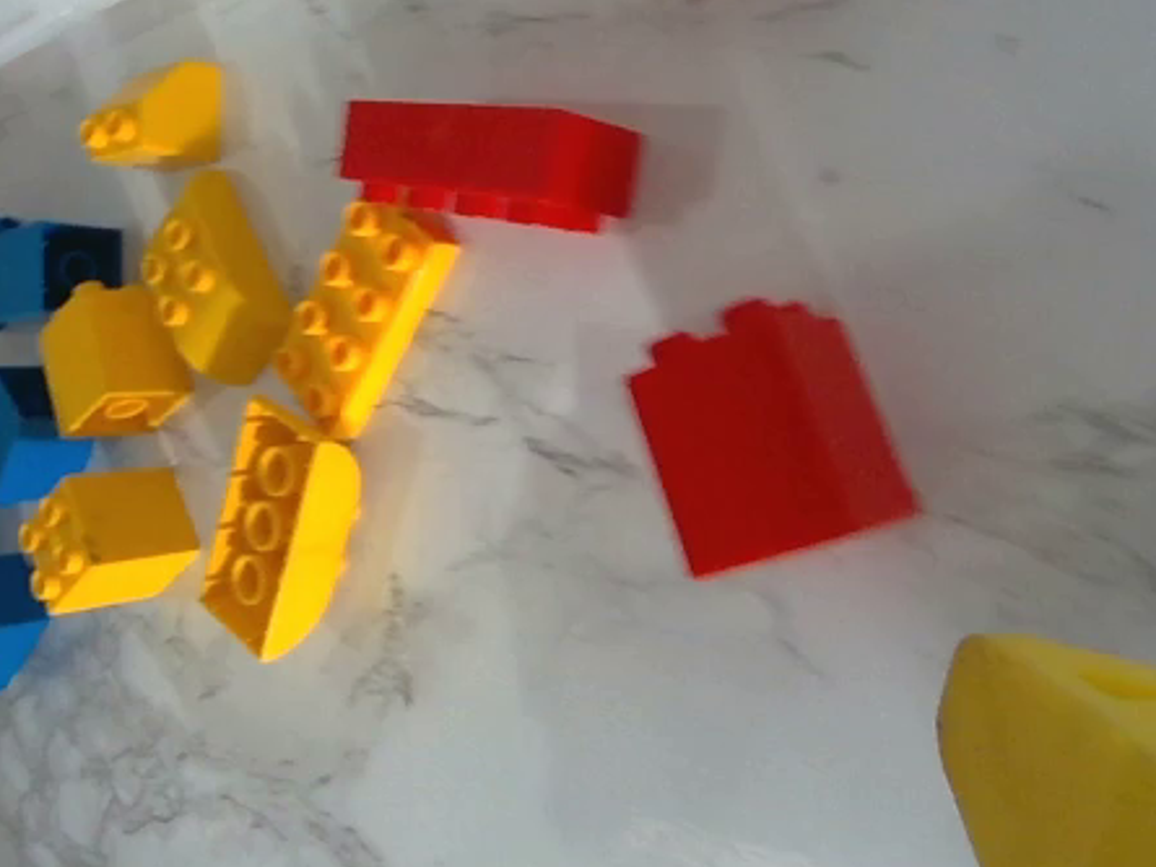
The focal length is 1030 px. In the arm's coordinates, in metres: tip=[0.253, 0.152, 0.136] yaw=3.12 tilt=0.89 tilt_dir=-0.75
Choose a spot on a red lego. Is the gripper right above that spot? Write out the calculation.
Red lego: pixel (772, 439)
Spot straight below the gripper: (908, 549)
Gap right in the image ~ -0.009 m
Gap up in the image ~ 0.020 m
Image right, in the arm's axes = (cos(yaw), sin(yaw)) = (cos(3.12), sin(3.12)) = (-1.000, 0.022)
Image up, in the arm's axes = (-sin(yaw), cos(yaw)) = (-0.022, -1.000)
Move = gap right * image right + gap up * image up = -0.009 * (-1.000, 0.022) + 0.020 * (-0.022, -1.000) = (0.009, -0.020) m
Target = tip + move = (0.253, 0.152) + (0.009, -0.020) = (0.262, 0.132) m
Length of the move = sqrt(0.009**2 + (-0.020)**2) = 0.022 m
Lined up (within 0.02 m)? 0.022 >= 0.02, so no
